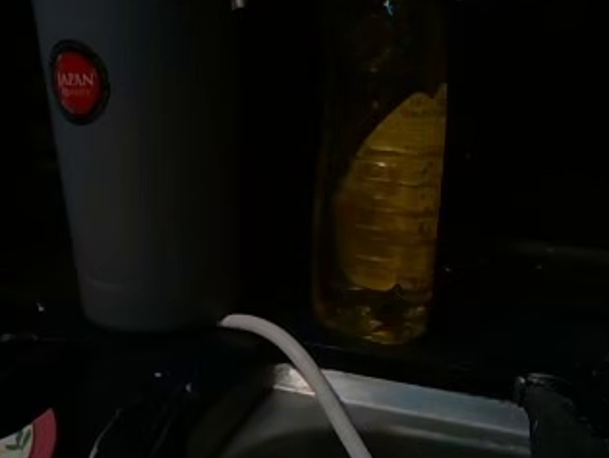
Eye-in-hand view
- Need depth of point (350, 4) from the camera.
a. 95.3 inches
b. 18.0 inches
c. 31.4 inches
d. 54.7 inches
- b.
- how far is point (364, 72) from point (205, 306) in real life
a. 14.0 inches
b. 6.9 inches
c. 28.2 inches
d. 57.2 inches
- b.
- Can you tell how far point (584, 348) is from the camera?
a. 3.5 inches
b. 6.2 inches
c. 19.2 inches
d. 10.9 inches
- c.
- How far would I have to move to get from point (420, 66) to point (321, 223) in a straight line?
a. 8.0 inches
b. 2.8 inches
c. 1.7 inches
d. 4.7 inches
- d.
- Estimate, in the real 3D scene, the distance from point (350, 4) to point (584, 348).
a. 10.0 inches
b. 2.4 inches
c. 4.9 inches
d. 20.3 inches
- a.
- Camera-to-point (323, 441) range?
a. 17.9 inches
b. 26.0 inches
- a.
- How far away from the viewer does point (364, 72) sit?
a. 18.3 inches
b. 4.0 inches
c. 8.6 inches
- a.
